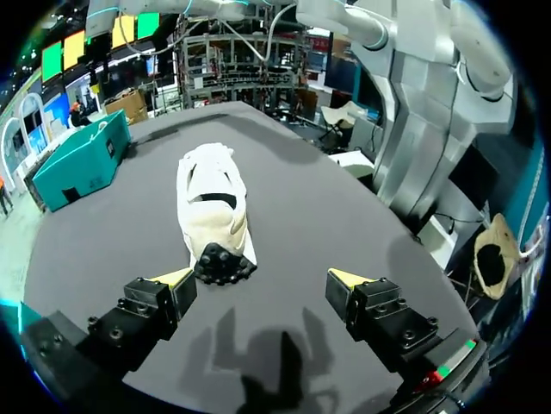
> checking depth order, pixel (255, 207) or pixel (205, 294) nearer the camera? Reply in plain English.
Pixel (205, 294) is in front.
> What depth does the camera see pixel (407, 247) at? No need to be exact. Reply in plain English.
Roughly 0.27 metres.
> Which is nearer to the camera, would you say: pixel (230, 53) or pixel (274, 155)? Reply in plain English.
That would be pixel (274, 155).
